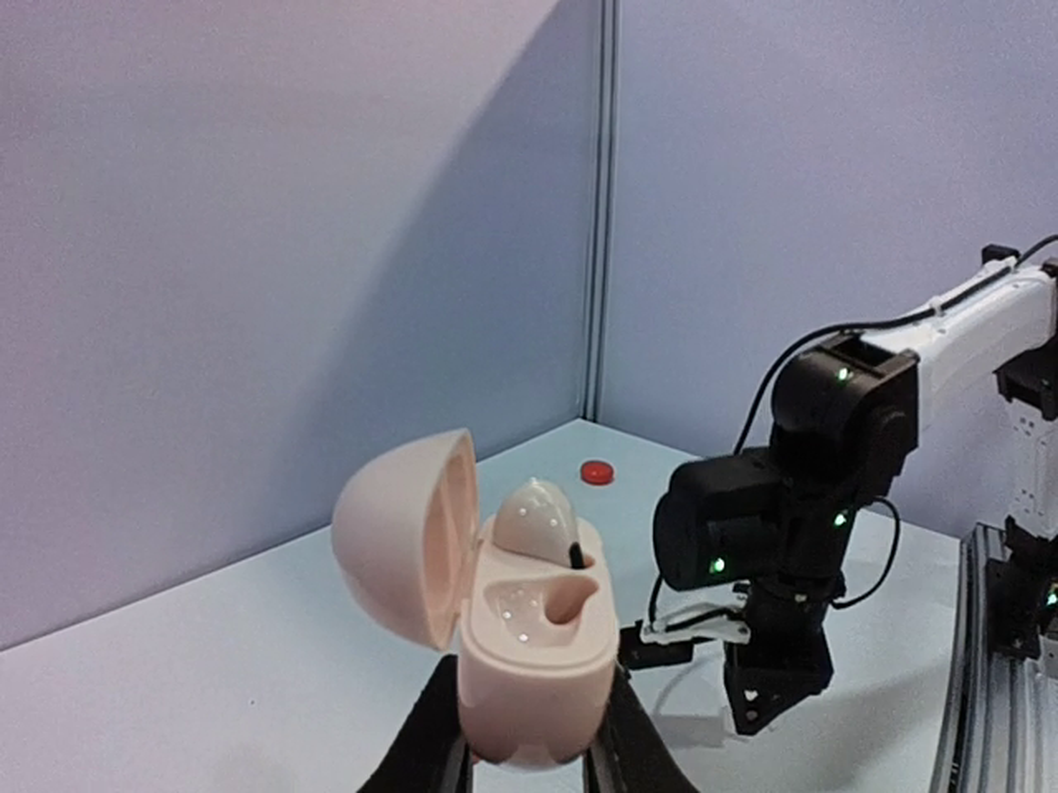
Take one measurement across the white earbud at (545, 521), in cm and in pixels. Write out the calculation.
Physical size ≈ 1.1 cm
Edge pixels: (535, 557), (555, 487)
Size in pixels = √((555 - 535)² + (557 - 487)²) = 73 px
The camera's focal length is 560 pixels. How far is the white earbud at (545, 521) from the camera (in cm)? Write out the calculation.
Depth = focal length × physical size / size in pixels = 560 × 1.1 / 73 = 8.4 cm
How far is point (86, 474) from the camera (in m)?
0.429
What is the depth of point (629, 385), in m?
1.044
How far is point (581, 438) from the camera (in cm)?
96.1
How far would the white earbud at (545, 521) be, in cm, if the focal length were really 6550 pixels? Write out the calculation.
Depth = focal length × physical size / size in pixels = 6550 × 1.1 / 73 = 98.7 cm
